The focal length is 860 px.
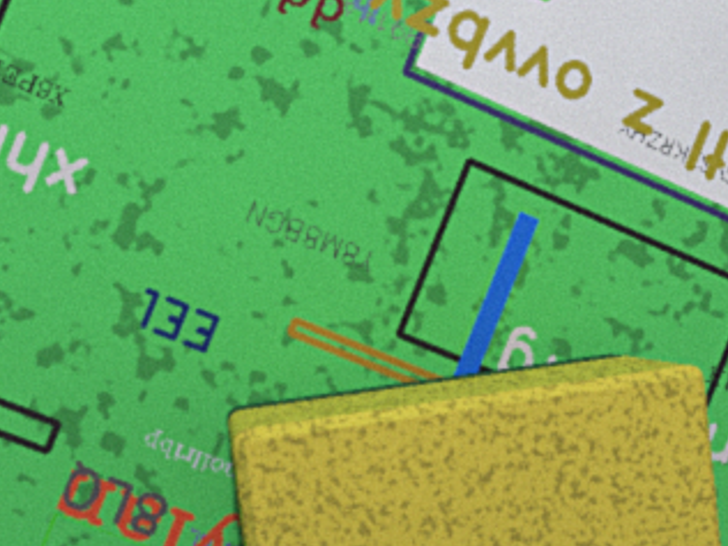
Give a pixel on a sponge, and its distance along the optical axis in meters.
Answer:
(482, 537), 0.162 meters

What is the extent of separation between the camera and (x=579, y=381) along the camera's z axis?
0.552 ft

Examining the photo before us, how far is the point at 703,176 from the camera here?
0.692 ft

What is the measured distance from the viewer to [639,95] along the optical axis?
0.208 metres

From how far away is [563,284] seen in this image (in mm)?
204

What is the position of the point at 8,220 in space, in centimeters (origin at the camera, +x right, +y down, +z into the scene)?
(-7.6, -1.1, 18.0)

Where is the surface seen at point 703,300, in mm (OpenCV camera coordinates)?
(79, 7, 210)

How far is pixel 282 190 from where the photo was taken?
19.1 cm

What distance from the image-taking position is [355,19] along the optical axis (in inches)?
7.70

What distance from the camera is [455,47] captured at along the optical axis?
7.86 inches

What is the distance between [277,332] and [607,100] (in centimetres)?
9.3

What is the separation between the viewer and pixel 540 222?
203mm

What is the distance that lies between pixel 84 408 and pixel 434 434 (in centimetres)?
7.7
